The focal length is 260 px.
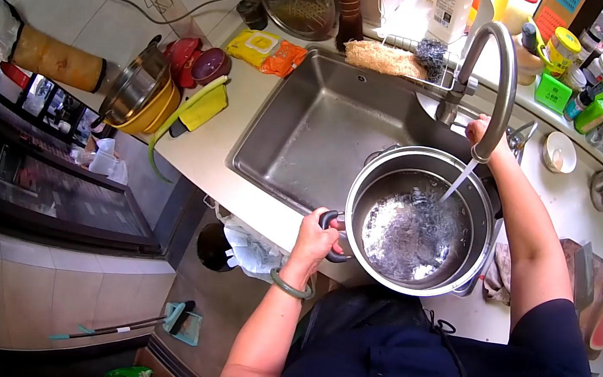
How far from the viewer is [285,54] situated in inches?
25.87

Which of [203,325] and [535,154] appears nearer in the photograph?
[535,154]

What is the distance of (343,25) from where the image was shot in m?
0.537

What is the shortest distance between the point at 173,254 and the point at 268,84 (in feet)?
4.292

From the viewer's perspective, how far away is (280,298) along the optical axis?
36.5 centimetres

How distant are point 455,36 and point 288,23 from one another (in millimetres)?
494

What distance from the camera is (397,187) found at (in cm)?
55.3

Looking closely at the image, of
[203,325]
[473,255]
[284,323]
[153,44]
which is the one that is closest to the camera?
[284,323]

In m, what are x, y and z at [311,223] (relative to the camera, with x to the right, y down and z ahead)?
(0.015, 0.057, 0.418)

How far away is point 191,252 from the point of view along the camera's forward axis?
4.823ft

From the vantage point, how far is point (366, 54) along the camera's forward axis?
43.6 cm

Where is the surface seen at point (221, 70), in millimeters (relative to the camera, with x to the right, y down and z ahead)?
(-247, -339, 693)

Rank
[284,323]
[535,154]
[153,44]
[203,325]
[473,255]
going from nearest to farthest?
[284,323], [473,255], [535,154], [153,44], [203,325]

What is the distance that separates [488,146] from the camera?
280 mm

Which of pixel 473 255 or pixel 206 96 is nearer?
pixel 473 255

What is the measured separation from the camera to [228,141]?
2.234ft

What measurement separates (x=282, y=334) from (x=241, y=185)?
1.295 feet

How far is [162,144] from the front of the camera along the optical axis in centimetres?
75.4

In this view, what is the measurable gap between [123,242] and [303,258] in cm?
137.9

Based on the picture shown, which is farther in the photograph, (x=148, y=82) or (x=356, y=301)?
(x=148, y=82)

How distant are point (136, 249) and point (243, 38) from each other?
4.211 feet

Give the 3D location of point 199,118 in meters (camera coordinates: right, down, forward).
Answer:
(-0.302, -0.195, 0.703)

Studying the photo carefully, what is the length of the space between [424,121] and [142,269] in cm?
148.7
